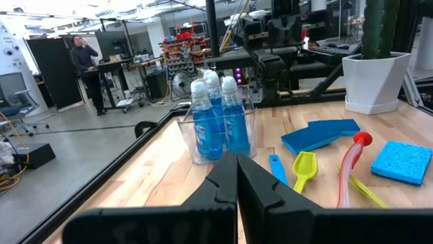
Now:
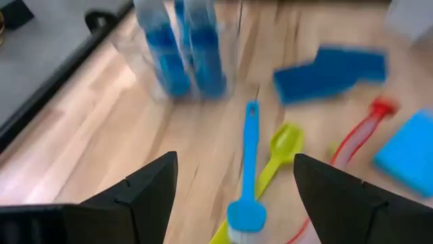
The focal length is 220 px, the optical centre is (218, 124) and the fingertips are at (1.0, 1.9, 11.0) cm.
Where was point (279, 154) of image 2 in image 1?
[303, 172]
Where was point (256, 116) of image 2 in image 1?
[279, 162]
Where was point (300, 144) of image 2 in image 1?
[315, 165]
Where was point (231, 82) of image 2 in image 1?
[253, 145]
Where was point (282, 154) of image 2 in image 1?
[306, 172]
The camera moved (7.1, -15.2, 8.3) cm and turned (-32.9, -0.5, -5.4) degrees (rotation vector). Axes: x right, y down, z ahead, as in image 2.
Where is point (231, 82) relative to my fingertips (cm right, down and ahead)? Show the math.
Match in image 1: (253, 145)
Lens distortion: small
With the camera's turn undone = (253, 145) rotated by (32.9, 0.5, 5.4) degrees = (263, 14)
Shift in y = 14 - 82 = -68 px
Pixels from centre = 14 - 124 = -110 px
Depth = (focal length · move down - pixels from centre · move ahead) / shift = (220 · (-15.2) - (-110) · 8.3) / (-68) = (-3344 - (-913)) / (-68) = -2431 / (-68) = 35.8 cm
Right of the camera = (x - centre x) · depth / focal length = (231 - 218) · 35.8 / 220 = 2.1 cm
Down from the camera = (y - centre y) · depth / focal length = (82 - 124) · 35.8 / 220 = -6.8 cm
From the fingertips = (right, down, depth) - fingertips = (2.1, -6.8, 35.8) - (1.0, 1.9, 11.0) = (1.1, -8.7, 24.8) cm
Would closing now pinch that exact spot? no
